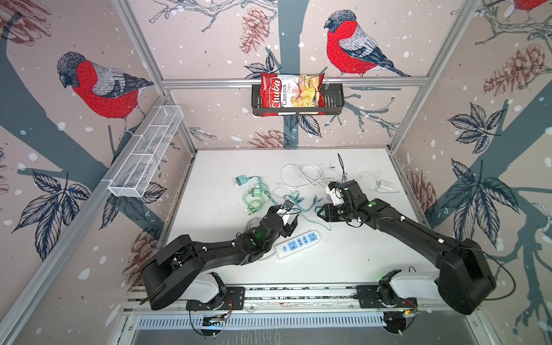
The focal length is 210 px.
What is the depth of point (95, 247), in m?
0.632
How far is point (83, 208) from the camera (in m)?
0.583
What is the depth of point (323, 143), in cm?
127.4
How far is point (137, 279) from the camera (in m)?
0.796
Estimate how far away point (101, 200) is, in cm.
60.8
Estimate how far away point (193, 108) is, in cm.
108.7
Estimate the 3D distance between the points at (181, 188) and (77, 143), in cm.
57.3
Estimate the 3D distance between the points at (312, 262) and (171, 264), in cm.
54.2
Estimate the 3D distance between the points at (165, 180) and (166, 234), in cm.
24.9
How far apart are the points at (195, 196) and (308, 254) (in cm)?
62.8
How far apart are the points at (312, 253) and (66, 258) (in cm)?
74.4
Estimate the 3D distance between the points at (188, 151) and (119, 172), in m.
0.603
